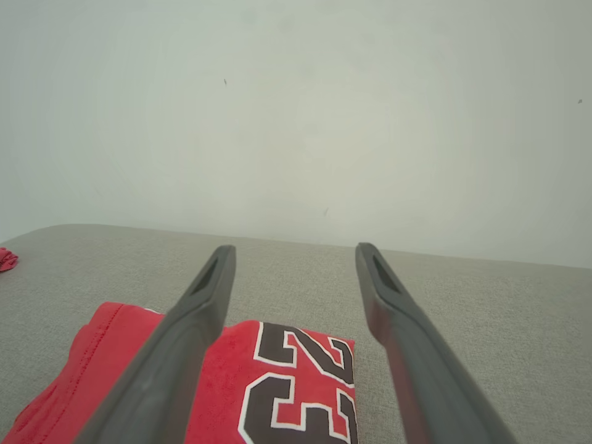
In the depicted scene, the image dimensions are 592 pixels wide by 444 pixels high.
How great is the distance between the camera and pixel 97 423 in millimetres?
52

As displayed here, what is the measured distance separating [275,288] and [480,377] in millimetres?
217

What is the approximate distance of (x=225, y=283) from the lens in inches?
3.76

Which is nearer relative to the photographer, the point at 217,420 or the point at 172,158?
the point at 217,420

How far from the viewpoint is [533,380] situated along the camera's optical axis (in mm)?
216

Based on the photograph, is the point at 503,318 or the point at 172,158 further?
the point at 172,158

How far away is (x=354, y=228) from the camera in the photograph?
594 mm

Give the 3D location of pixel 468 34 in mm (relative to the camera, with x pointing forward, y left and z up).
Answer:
(434, -247, 267)

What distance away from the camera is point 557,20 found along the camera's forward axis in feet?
1.293

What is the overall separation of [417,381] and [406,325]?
0.60 inches

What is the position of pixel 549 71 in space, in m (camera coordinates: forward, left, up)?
(0.416, -0.356, 0.213)

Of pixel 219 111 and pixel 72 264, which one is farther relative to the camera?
pixel 219 111

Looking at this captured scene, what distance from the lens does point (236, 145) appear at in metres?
0.612

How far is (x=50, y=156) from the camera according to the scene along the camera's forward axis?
2.591 ft

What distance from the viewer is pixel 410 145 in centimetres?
51.0

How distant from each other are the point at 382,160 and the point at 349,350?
383mm

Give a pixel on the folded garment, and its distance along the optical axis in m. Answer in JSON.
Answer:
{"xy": [293, 382], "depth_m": 0.183}

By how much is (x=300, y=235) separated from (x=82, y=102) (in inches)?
22.33
